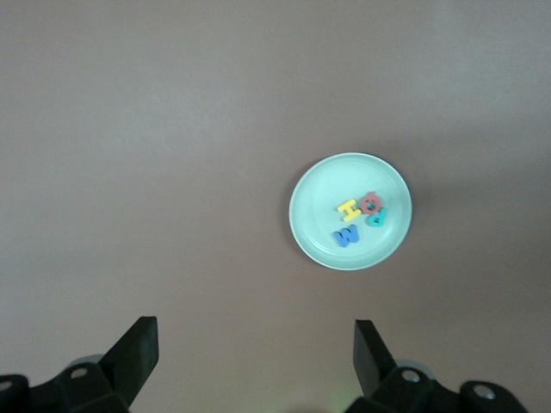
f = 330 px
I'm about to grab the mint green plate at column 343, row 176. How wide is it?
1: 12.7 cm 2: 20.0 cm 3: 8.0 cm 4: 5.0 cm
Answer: 2
